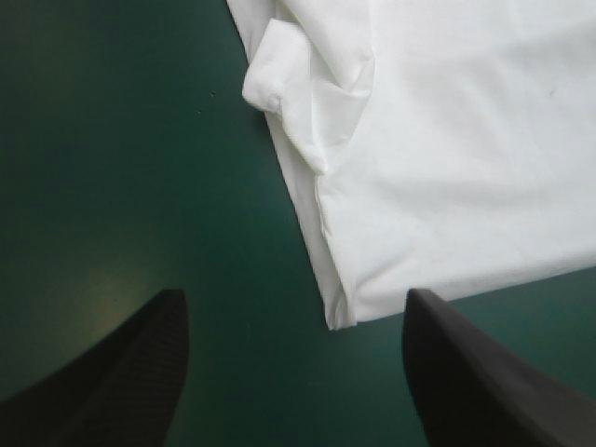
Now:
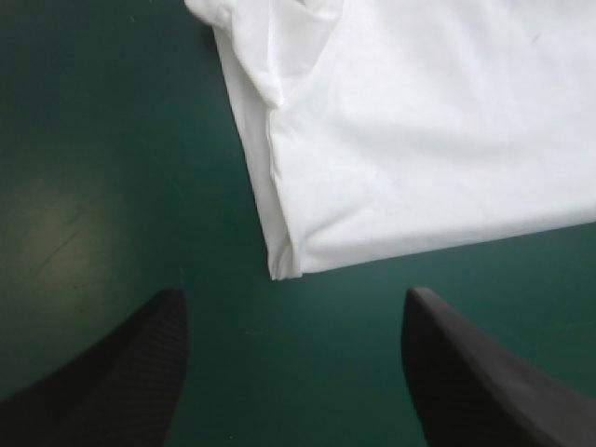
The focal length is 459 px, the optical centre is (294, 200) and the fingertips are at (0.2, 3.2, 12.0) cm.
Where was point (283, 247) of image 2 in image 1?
[338, 297]
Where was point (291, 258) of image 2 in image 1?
[345, 307]
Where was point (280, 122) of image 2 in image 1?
[327, 186]
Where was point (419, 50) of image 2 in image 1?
[445, 114]
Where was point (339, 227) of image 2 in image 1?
[387, 276]
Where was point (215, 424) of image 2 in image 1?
out of view
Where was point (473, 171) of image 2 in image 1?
[507, 217]
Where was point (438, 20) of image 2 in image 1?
[459, 86]
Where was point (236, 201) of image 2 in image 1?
[292, 259]
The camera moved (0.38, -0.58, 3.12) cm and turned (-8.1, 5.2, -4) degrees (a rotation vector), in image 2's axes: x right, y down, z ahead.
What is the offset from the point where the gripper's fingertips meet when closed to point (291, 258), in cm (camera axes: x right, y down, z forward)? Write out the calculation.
In image 1: (345, 307)
Lens distortion: small
With the camera's turn undone = (345, 307) rotated by (8.1, -5.2, 4) degrees = (297, 242)
Disparity in y = 242 - 258 = -16 px
Pixels from centre = 242 - 200 = 42 px
Depth = (focal length * move down - pixels from centre * move ahead) / disparity = (459 * (-0.58) - 42 * 3.12) / (-16) = (-266.22 - 131.04) / (-16) = -397.26 / (-16) = 24.8 cm
Right of the camera = (x - centre x) * depth / focal length = (291 - 294) * 24.8 / 459 = -0.2 cm
Down from the camera = (y - centre y) * depth / focal length = (258 - 200) * 24.8 / 459 = 3.1 cm
From the fingertips = (right, down, depth) - fingertips = (-0.2, 3.1, 24.8) - (0.2, 3.2, 12.0) = (-0.4, -0.1, 12.8) cm
Would the fingertips close on that exact spot? no
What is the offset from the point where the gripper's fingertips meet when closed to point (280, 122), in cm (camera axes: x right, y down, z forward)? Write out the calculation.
In image 1: (327, 186)
Lens distortion: small
With the camera's turn undone = (327, 186) rotated by (8.1, -5.2, 4) degrees = (289, 121)
Disparity in x = 289 - 280 = 9 px, too small to triangulate
Depth ~ 24.1 cm
Right of the camera = (x - centre x) * depth / focal length = (280 - 294) * 24.1 / 459 = -0.7 cm
Down from the camera = (y - centre y) * depth / focal length = (122 - 200) * 24.1 / 459 = -4.1 cm
From the fingertips = (right, down, depth) - fingertips = (-0.7, -4.1, 24.1) - (0.2, 3.2, 12.0) = (-0.9, -7.3, 12.1) cm
Would the fingertips close on that exact spot? no
